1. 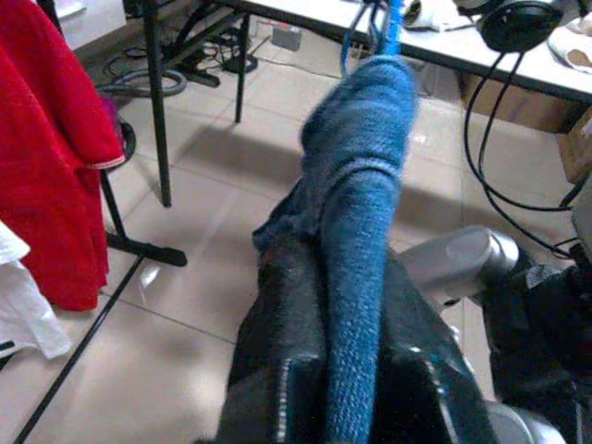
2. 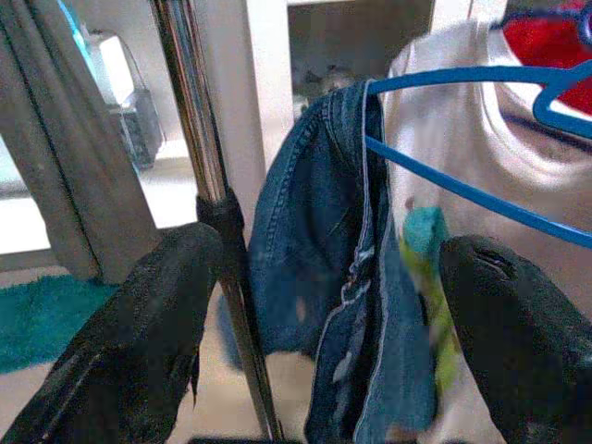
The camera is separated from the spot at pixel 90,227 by 1026mm.
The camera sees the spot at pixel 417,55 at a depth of 314mm.
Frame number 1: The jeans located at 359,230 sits 68mm from the camera.
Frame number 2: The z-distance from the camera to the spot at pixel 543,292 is 70mm.
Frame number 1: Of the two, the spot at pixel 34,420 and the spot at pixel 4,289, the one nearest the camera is the spot at pixel 4,289.
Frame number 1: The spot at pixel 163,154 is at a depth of 1046mm.
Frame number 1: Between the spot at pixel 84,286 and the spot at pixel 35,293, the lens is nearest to the spot at pixel 35,293.
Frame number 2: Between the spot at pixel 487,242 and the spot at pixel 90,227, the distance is 1125mm.
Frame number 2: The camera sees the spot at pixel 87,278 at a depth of 1103mm.
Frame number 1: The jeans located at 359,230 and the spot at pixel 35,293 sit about 748mm from each other.
